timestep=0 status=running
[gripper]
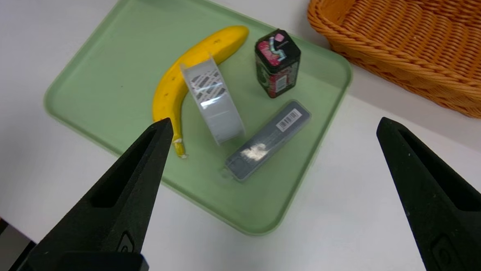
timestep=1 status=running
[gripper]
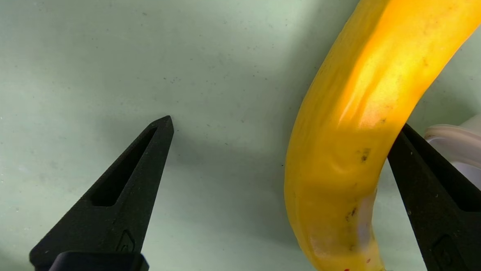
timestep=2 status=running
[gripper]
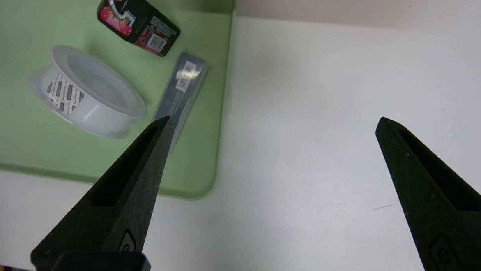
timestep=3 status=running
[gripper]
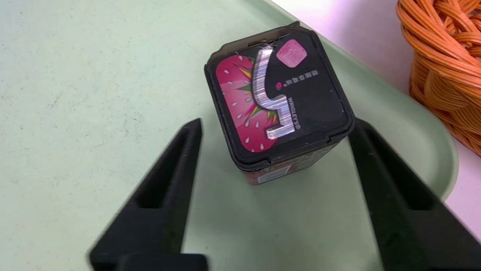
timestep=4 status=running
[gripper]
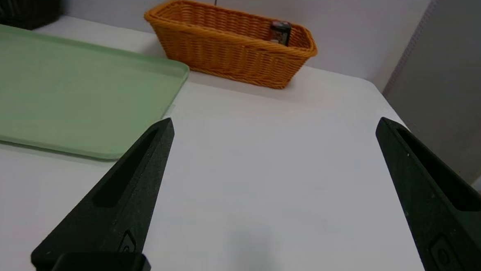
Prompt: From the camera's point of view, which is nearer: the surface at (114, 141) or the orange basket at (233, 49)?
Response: The surface at (114, 141).

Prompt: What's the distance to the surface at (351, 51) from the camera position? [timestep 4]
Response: 61.2 centimeters.

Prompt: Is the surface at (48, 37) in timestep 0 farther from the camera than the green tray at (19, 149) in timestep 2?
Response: Yes.

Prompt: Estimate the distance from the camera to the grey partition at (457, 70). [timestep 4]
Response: 65.9 centimeters.

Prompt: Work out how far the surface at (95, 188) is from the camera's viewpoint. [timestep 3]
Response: 16.6 centimeters.

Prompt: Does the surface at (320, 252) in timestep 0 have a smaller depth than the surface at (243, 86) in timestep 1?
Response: No.

